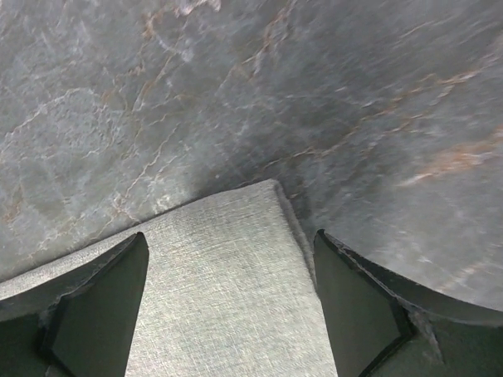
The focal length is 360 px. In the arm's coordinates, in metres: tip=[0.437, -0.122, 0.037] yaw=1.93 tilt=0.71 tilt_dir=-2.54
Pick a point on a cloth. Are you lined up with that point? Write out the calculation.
Cloth: pixel (231, 340)
Spot straight below the gripper: (242, 222)
Offset right in the image ~ -0.006 m
Offset up in the image ~ -0.067 m
Image right, in the arm's axes = (cos(yaw), sin(yaw)) = (cos(1.93), sin(1.93)) = (-0.352, 0.936)
Image up, in the arm's axes = (-sin(yaw), cos(yaw)) = (-0.936, -0.352)
Move = offset right * image right + offset up * image up = -0.006 * (-0.352, 0.936) + (-0.067) * (-0.936, -0.352) = (0.065, 0.018) m
Goal = tip + move = (0.437, -0.122) + (0.065, 0.018) = (0.502, -0.104) m
Distance to move = sqrt(0.065**2 + 0.018**2) = 0.067 m
Lined up (within 0.02 m)? 0.067 >= 0.02, so no
